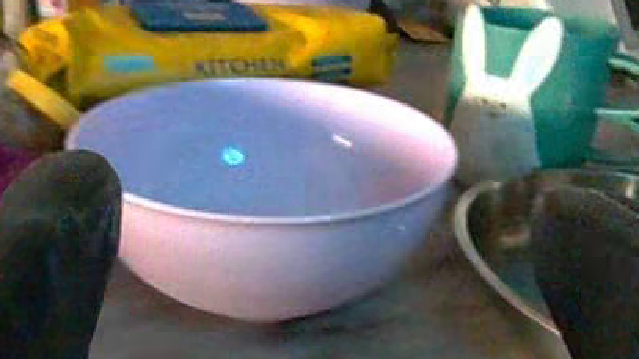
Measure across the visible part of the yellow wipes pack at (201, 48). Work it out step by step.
True size ≈ 25.1 cm
Edge pixels: (24, 62), (390, 34)
Size in pixels = √((390 - 24)² + (62 - 34)²) = 367 px
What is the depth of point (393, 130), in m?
0.274
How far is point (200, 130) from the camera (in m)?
0.283
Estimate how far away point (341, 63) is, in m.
0.442
